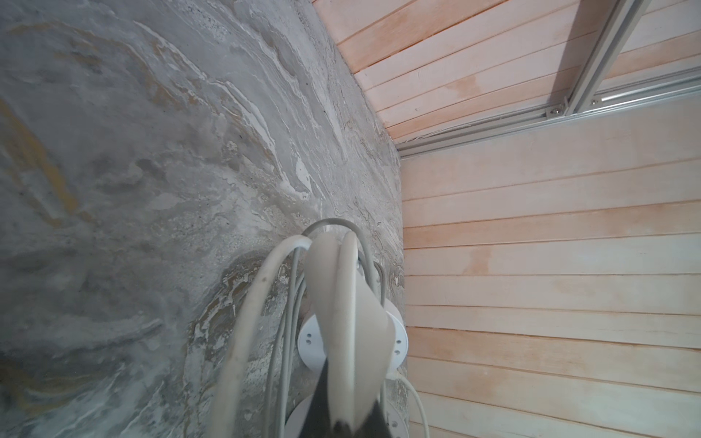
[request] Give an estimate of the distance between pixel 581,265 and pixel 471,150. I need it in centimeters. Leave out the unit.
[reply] 33
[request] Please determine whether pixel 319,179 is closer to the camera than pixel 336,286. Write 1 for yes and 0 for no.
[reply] 0
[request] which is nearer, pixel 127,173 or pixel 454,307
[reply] pixel 127,173
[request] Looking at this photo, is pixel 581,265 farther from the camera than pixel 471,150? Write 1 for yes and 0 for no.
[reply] 0
